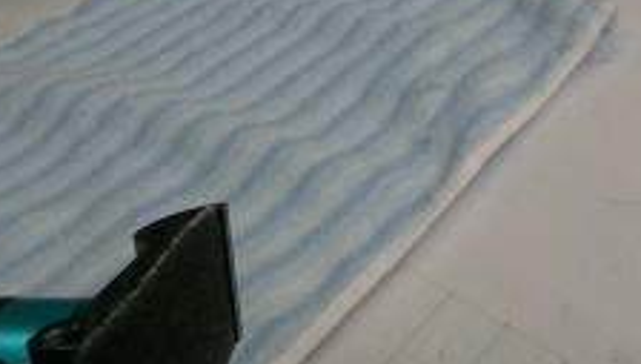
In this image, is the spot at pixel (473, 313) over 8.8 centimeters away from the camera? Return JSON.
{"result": true}
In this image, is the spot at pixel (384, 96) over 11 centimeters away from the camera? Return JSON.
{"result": true}
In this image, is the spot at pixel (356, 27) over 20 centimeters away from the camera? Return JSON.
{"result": true}
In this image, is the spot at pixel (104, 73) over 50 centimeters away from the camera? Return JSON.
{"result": false}
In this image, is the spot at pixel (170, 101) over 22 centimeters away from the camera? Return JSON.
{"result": true}
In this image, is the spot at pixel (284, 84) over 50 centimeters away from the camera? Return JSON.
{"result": false}
